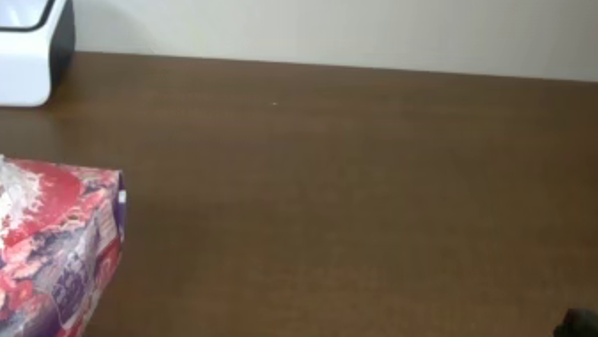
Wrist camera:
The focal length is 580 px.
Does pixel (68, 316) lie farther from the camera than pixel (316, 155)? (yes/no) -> No.
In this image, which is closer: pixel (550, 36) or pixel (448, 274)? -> Pixel (448, 274).
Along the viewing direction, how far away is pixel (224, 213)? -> 398 mm.
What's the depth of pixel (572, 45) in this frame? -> 610 mm.
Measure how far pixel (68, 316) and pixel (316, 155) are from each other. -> 248 mm.
